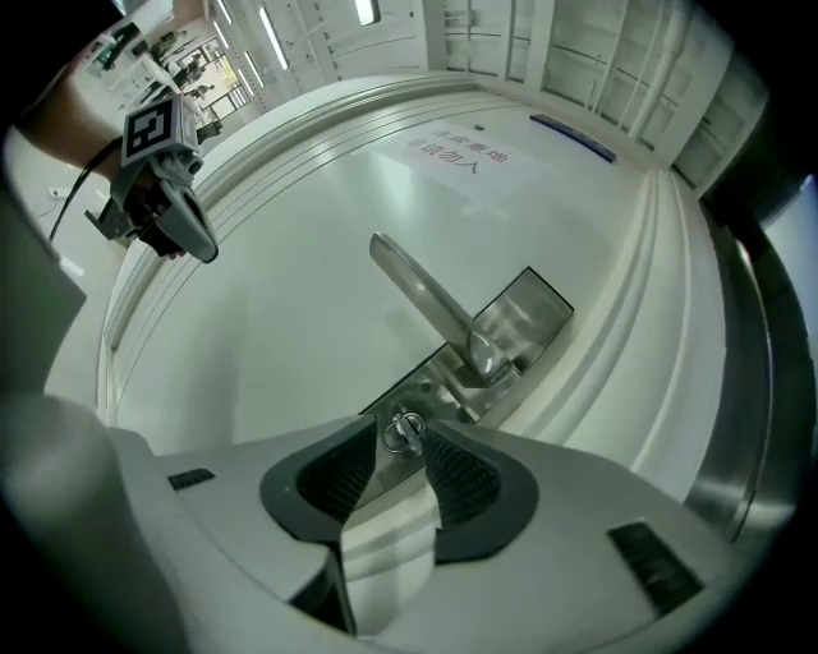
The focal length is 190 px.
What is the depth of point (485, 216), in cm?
22.8
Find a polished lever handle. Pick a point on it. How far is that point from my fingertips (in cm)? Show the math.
Where the fingertips would meet: pixel (396, 414), depth ≈ 10.7 cm
Polished lever handle: pixel (447, 317), depth ≈ 11.5 cm
Ahead = object depth - fingertip depth = 11.5 - 10.7 = 0.8 cm
Right of the fingertips ≈ 3.1 cm
Down from the fingertips ≈ -5.7 cm
Distance = √(ahead² + right² + down²) = √(0.8² + 3.1² + (-5.7)²) = 6.5 cm
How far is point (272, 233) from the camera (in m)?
0.265
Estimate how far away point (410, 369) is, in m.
0.175
